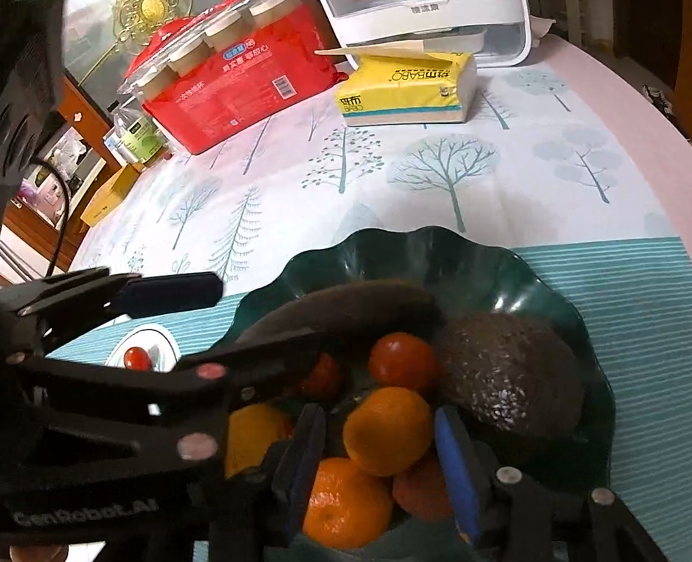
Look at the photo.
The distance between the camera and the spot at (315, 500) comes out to 116 millimeters.
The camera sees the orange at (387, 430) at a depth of 114 millimeters.
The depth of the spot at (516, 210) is 206 millimeters.
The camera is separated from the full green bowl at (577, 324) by 125 millimeters.
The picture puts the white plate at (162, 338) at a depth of 281 millimeters.
